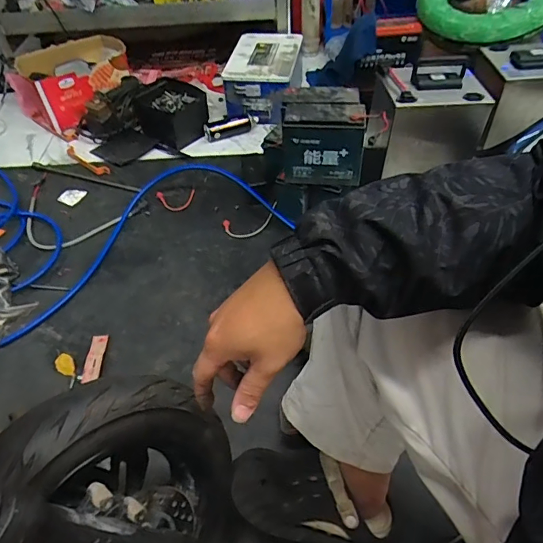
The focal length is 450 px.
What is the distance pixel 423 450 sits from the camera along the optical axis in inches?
19.02

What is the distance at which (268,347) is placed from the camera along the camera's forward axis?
0.38 m

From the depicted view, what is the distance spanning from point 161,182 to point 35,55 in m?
0.70

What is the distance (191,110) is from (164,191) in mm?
301

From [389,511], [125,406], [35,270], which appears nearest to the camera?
[125,406]

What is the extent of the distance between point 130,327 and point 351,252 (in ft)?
2.60

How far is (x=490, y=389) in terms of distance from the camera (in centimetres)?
42.9

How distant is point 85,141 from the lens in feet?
4.95

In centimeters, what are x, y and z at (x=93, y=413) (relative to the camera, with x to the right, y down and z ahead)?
(-19.1, 15.2, 48.6)

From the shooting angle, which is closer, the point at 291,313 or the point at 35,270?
the point at 291,313

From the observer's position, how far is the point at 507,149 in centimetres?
101.6

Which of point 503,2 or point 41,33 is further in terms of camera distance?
point 41,33

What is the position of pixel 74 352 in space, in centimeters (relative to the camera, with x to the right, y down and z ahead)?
(-43.5, 17.8, 100.1)

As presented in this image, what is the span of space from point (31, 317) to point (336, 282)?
933 mm

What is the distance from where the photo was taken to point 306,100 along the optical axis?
1025mm

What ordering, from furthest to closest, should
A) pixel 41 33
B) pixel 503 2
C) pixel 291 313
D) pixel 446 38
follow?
pixel 41 33 → pixel 503 2 → pixel 446 38 → pixel 291 313

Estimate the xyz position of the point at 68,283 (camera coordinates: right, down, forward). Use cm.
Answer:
(-50.3, 2.9, 112.5)

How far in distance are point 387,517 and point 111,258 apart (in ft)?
2.84

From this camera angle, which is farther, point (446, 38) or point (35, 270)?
point (446, 38)

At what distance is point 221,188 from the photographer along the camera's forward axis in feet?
4.22

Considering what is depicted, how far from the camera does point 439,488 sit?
501mm

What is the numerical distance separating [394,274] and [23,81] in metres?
1.56

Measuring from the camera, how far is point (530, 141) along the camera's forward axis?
1.00m
